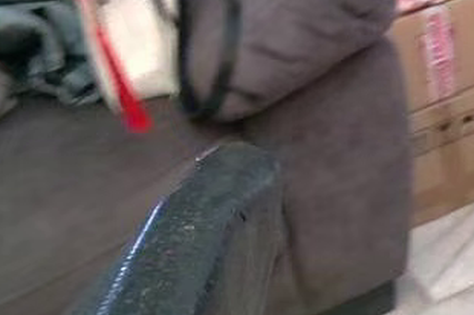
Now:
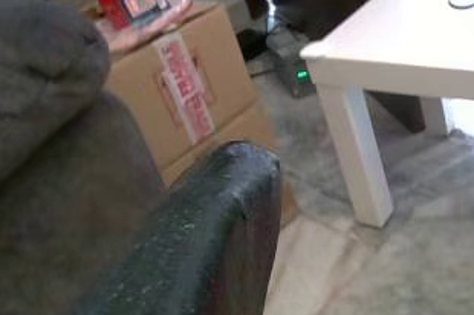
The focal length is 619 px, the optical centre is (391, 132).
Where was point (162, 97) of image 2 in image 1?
[420, 55]
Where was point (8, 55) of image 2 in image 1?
out of view
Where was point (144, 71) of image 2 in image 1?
[411, 31]
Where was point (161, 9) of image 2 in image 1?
out of view
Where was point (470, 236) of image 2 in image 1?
out of view
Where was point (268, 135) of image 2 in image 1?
out of view
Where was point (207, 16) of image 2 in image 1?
out of view
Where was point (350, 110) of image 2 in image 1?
out of view
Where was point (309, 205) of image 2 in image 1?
out of view
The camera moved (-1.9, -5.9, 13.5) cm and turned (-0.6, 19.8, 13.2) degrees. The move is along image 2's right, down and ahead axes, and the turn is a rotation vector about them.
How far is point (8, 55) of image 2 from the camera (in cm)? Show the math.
Same point in image 1: out of view, so can't triangulate
Depth ≈ 53.4 cm
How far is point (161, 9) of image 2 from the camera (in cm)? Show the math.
Same point in image 1: out of view, so can't triangulate
Depth ≈ 89.7 cm
